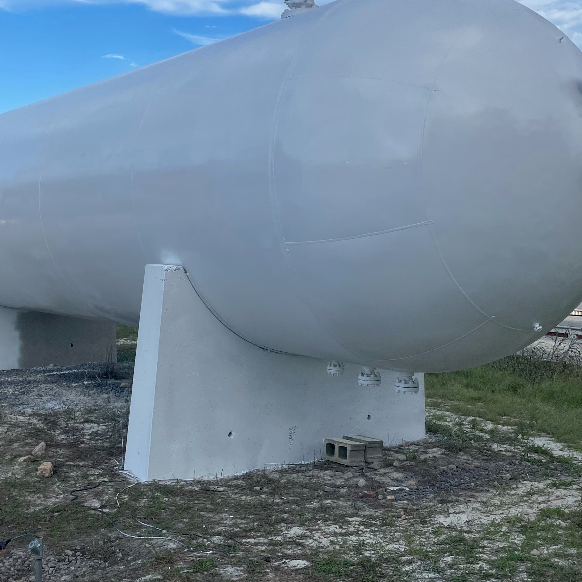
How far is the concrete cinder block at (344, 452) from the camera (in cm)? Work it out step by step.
Edges: (323, 452), (365, 452)
Physical size: about 34.4 cm
Size in pixels = 365 - 323 = 42 px
Focal length: about 760 px
Distance from the camera = focal length * physical size / size in pixels = 760 * 34.4 / 42 = 622.5 cm
